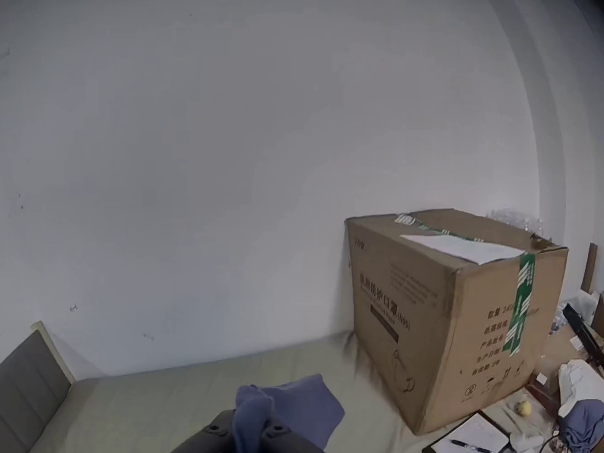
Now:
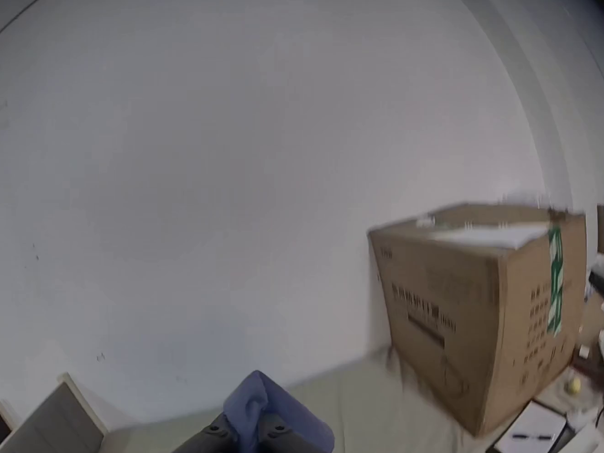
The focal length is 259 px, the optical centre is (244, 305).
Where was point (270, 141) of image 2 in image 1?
[263, 117]
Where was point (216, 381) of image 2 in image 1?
[181, 341]
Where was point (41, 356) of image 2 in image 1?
[17, 303]
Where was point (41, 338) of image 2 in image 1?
[19, 286]
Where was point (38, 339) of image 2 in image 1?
[15, 286]
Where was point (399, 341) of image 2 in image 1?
[360, 328]
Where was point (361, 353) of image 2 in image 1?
[323, 333]
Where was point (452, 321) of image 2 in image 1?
[407, 320]
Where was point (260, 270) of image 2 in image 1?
[234, 241]
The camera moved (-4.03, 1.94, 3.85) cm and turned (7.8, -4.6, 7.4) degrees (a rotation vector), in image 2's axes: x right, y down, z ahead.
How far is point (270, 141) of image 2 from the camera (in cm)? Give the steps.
In image 1: (263, 117)
Lens distortion: too large to triangulate
Depth ≈ 80.3 cm
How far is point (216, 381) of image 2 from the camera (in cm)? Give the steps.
In image 1: (181, 341)
Lens distortion: small
Without the rotation = (181, 341) rotated by (-7.8, 4.6, -7.4) degrees = (209, 384)
Shift in x = 209 - 216 = -7 px, too small to triangulate
Depth ≈ 108.6 cm
